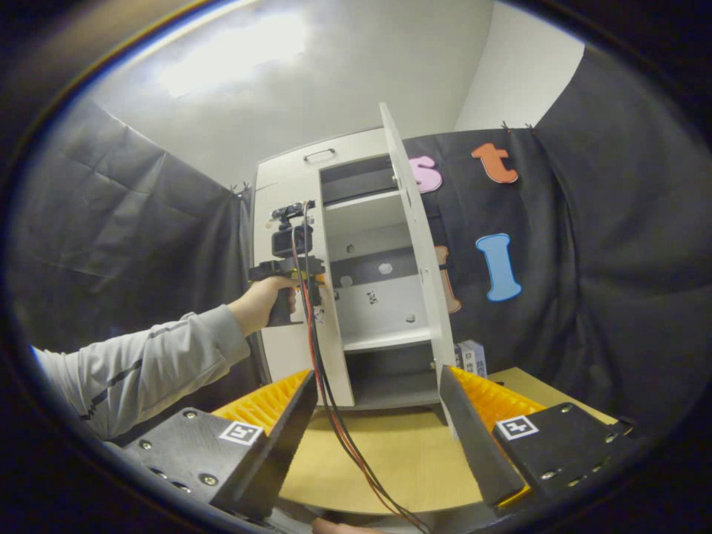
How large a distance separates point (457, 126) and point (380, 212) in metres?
2.336

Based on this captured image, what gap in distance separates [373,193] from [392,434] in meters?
0.988

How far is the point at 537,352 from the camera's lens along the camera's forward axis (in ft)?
2.557

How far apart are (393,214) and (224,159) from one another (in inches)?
98.61

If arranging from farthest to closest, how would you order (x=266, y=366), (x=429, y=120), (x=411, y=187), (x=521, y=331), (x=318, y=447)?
(x=429, y=120) > (x=521, y=331) > (x=266, y=366) > (x=318, y=447) > (x=411, y=187)

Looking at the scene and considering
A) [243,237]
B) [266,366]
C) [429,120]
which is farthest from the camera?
[429,120]

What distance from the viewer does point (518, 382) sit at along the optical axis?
668 mm

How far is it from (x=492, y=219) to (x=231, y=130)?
253.3 cm

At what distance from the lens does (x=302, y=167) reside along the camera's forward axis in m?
0.745

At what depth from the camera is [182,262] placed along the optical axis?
2.828ft

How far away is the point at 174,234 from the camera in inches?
33.07

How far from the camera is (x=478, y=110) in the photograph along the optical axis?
149.2 centimetres

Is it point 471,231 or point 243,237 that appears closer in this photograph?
point 471,231

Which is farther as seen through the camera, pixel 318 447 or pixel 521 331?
pixel 521 331

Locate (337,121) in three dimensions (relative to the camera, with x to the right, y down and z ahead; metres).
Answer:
(-0.225, -1.729, 2.051)

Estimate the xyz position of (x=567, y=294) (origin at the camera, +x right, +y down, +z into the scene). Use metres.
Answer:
(0.933, 0.134, 0.735)

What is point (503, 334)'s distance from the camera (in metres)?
0.830

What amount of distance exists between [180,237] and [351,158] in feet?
2.762

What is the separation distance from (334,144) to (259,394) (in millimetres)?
865

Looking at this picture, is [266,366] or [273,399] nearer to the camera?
[273,399]

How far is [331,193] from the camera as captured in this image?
89.4 cm

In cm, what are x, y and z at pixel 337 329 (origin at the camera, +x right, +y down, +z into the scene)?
(-5.2, 18.9, 61.0)

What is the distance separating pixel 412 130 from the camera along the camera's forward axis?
232.7cm
